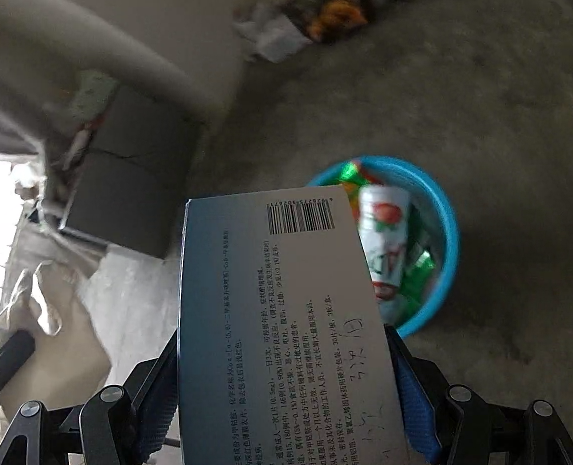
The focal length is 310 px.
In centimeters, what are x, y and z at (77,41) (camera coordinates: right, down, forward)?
(-78.8, -75.1, 79.9)

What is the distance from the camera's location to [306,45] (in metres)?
0.960

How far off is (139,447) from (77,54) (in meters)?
1.375

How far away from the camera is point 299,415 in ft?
0.257

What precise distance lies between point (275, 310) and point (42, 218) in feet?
3.611

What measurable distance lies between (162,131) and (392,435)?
3.874 feet

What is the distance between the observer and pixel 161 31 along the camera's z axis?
0.887 meters

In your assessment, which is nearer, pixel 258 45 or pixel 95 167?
pixel 95 167

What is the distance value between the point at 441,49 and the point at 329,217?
0.769 meters

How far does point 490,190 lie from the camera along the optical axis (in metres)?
0.455

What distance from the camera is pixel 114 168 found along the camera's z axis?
2.943 ft

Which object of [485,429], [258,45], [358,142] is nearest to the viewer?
[485,429]

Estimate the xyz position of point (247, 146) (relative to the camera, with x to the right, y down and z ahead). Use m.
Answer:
(-0.121, -0.273, 0.943)

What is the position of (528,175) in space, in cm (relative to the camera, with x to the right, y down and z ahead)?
(42.4, -11.1, 41.4)

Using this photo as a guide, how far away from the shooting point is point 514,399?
0.320 meters

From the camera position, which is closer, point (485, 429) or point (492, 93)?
point (485, 429)

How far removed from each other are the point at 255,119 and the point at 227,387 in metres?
0.991

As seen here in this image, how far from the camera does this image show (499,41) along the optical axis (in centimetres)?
50.5

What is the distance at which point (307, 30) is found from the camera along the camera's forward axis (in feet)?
2.835

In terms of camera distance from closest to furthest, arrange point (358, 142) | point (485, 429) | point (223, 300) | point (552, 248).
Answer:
point (485, 429), point (223, 300), point (552, 248), point (358, 142)

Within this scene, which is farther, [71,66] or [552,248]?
[71,66]

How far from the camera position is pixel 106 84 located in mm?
897

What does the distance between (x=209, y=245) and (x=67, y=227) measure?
3.033ft
